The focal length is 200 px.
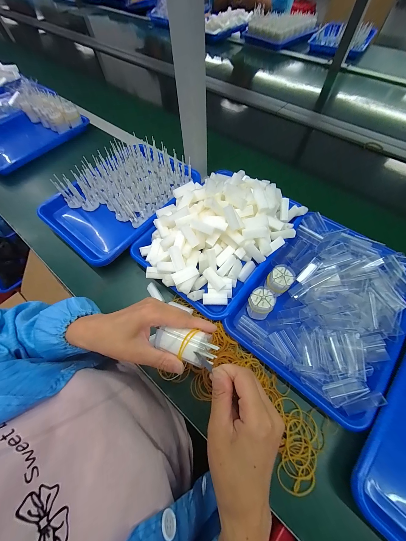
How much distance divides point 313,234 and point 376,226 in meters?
0.529

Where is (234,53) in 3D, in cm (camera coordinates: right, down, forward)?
(18.0, -122.2, 112.6)

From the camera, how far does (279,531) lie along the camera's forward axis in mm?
427

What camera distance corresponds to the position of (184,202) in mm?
390

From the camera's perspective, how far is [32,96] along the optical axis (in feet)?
2.183

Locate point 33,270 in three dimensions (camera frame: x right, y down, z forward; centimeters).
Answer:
(-63.5, 0.1, 75.0)

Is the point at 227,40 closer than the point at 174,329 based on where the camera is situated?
No

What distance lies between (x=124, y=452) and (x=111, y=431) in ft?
0.082

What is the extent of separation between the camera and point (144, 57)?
0.969 m

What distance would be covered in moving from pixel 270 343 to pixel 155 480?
0.229 m

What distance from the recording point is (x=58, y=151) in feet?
2.087

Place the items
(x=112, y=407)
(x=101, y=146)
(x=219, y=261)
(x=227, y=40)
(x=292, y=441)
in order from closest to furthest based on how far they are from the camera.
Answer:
(x=112, y=407) → (x=292, y=441) → (x=219, y=261) → (x=101, y=146) → (x=227, y=40)

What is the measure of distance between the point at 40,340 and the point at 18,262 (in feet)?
2.298

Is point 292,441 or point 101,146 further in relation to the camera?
point 101,146

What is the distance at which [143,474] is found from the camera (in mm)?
207

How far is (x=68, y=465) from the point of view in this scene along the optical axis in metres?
0.178

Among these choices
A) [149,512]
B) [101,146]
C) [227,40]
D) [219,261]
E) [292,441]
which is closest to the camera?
[149,512]

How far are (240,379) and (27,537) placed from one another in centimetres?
18.2

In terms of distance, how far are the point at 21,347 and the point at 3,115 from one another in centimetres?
86.8

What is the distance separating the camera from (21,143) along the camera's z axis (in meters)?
0.710

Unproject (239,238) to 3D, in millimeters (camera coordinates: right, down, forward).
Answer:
(68, -60, 377)

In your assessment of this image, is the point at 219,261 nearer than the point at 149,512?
No

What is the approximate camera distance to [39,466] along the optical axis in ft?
0.538
